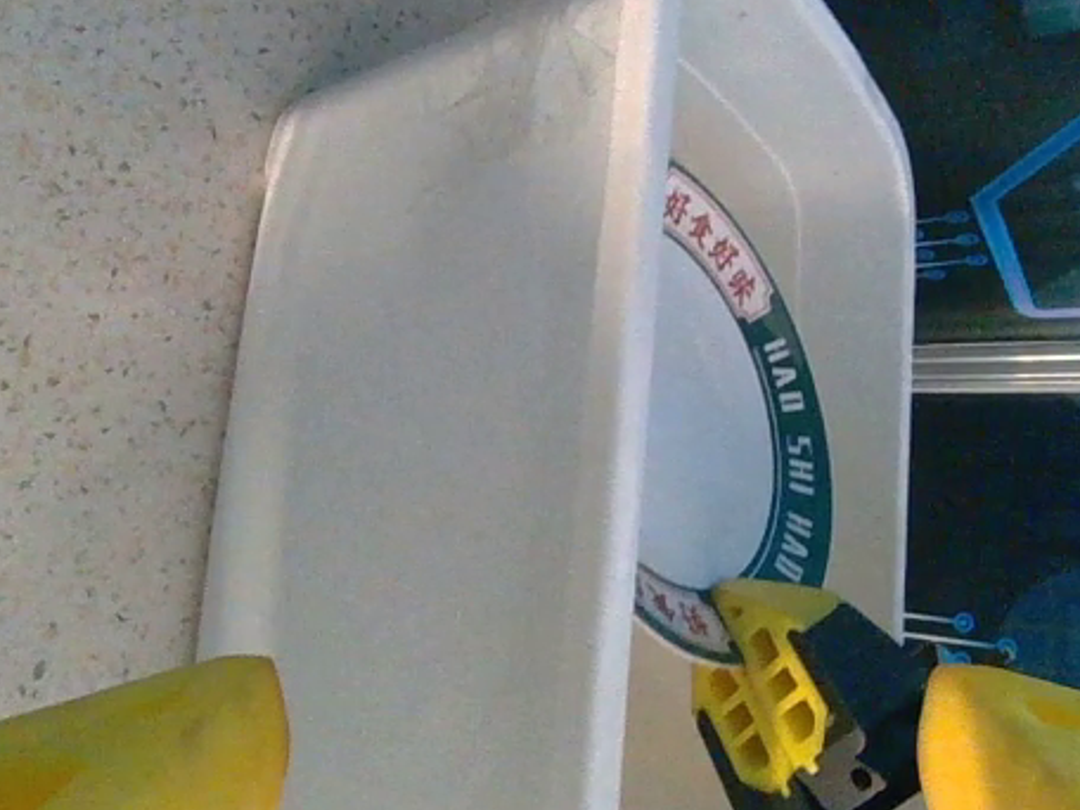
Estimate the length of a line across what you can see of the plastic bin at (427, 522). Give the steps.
True span: about 26.5 cm
Edge pixels: (234, 397), (906, 420)
Span in the image = sqrt((906 - 234)^2 + (420 - 397)^2) = 672 px
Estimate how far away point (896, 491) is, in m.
0.38
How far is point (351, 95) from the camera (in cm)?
31.4
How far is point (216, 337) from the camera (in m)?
0.32
